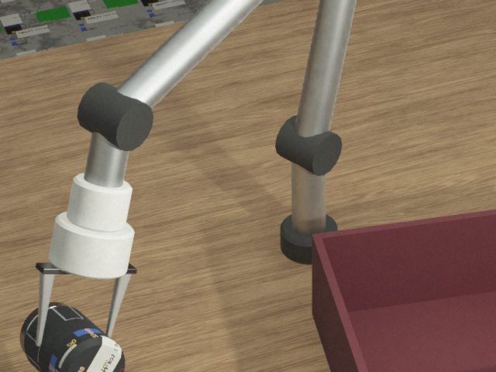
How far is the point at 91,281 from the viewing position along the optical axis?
6.898 feet

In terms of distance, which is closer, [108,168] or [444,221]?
[108,168]

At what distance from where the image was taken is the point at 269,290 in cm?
208.3

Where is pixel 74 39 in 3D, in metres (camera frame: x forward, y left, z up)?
(3.999, 0.396, 0.334)

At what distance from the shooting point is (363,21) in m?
2.55

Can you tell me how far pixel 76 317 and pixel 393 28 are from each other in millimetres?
861

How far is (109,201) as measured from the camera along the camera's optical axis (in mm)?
1788

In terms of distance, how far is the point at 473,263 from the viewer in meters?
2.03

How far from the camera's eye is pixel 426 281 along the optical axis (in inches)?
80.24

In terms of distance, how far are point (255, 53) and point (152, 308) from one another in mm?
552

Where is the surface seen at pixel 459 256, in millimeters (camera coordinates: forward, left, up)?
(2023, -243, -81)

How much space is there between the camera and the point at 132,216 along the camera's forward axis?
2199mm

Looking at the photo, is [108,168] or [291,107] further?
[291,107]

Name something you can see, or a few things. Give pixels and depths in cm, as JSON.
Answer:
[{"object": "jar", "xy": [70, 343], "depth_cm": 180.9}]

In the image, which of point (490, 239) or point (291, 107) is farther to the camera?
point (291, 107)

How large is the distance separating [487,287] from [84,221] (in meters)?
0.53

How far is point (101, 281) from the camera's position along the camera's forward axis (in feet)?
6.90

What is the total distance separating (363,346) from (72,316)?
0.35 m
